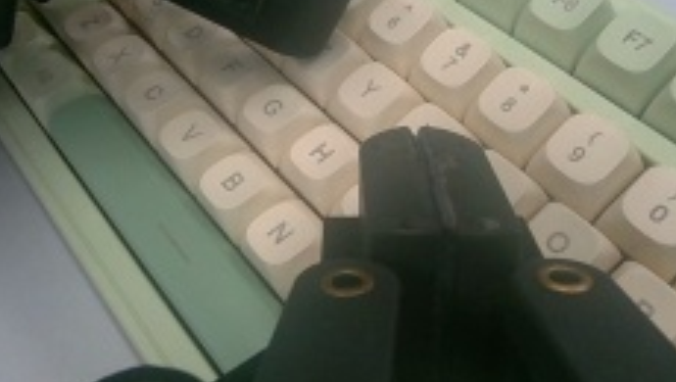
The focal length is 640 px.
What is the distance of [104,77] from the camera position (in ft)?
0.571

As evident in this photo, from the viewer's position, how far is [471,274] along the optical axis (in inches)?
3.06

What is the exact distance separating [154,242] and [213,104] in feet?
0.133

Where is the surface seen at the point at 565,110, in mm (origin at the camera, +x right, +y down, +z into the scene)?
(49, -17, 135)

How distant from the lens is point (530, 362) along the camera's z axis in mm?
65

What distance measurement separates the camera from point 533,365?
65 mm

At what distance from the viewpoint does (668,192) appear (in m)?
0.119

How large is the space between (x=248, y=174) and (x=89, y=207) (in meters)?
0.042

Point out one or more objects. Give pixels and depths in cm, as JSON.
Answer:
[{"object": "keyboard", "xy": [630, 101], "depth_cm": 13.6}]

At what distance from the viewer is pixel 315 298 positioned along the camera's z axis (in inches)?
2.75

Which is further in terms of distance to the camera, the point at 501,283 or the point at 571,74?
the point at 571,74

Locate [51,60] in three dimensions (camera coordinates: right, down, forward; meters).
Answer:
(-0.079, -0.036, 0.181)

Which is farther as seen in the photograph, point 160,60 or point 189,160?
point 160,60

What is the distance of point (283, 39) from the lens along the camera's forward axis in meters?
0.147

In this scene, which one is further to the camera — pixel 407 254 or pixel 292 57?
pixel 292 57

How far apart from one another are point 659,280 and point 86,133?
0.137m

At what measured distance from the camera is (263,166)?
150mm

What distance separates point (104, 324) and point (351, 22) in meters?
0.100
